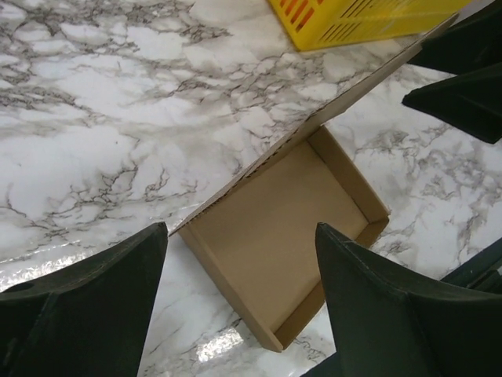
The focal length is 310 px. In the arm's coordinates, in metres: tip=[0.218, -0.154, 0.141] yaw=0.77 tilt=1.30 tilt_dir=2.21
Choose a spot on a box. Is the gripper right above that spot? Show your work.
Box: pixel (252, 233)
Spot straight below the gripper: (178, 268)
Gap right in the image ≈ 0.069 m
Gap up in the image ≈ 0.038 m
Image right, in the arm's axes = (cos(yaw), sin(yaw)) = (cos(0.77), sin(0.77)) = (0.718, 0.696)
Image up, in the arm's axes = (-sin(yaw), cos(yaw)) = (-0.696, 0.718)
Move = gap right · image right + gap up · image up = 0.069 · (0.718, 0.696) + 0.038 · (-0.696, 0.718) = (0.023, 0.075) m
Target = tip + move = (0.218, -0.154) + (0.023, 0.075) = (0.241, -0.079) m
Length of the move = √(0.023² + 0.075²) = 0.078 m
Lined up (within 0.02 m)? 0.078 ≥ 0.02, so no
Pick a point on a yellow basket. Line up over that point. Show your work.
Yellow basket: pixel (316, 23)
Spot straight below the gripper: (178, 268)
Gap right in the image ≈ 0.127 m
Gap up in the image ≈ 0.292 m
Image right, in the arm's axes = (cos(yaw), sin(yaw)) = (cos(0.77), sin(0.77)) = (0.718, 0.696)
Image up, in the arm's axes = (-sin(yaw), cos(yaw)) = (-0.696, 0.718)
Move = gap right · image right + gap up · image up = 0.127 · (0.718, 0.696) + 0.292 · (-0.696, 0.718) = (-0.112, 0.298) m
Target = tip + move = (0.218, -0.154) + (-0.112, 0.298) = (0.106, 0.144) m
Length of the move = √((-0.112)² + 0.298²) = 0.318 m
Lined up before the move (within 0.02 m)? 0.318 ≥ 0.02, so no
